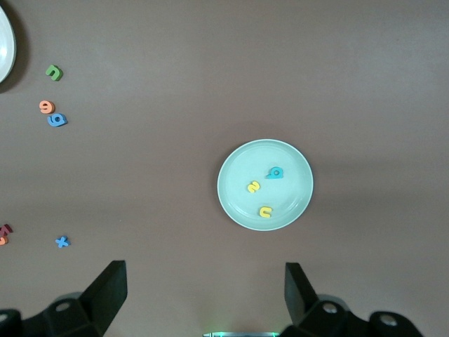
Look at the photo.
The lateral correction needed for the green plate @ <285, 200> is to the right.
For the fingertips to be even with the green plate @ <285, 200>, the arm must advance 420 millimetres.
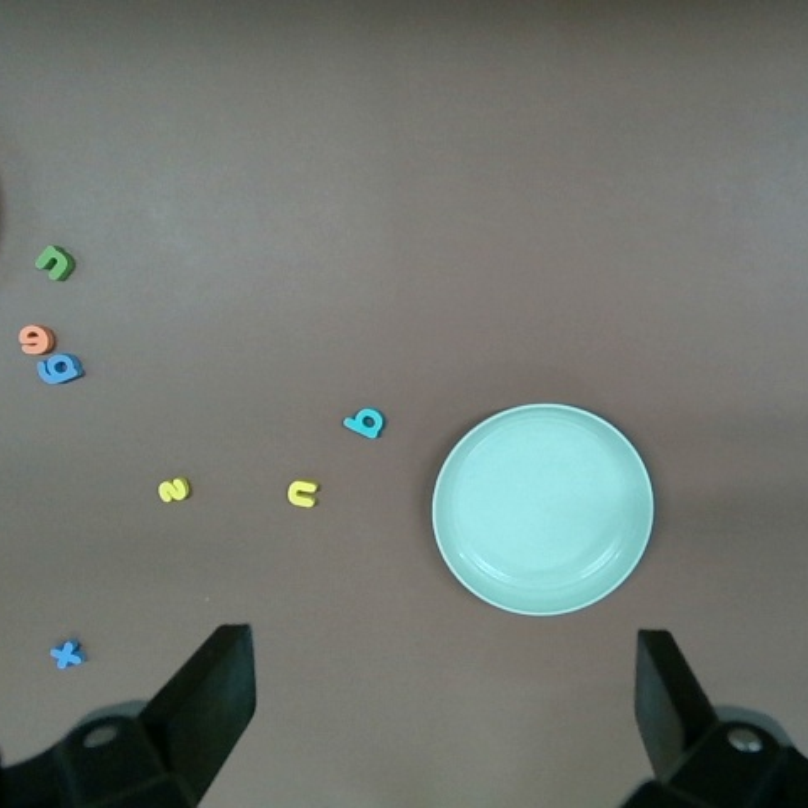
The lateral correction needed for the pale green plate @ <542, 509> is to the right.
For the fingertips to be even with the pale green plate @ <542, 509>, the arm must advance 434 millimetres.
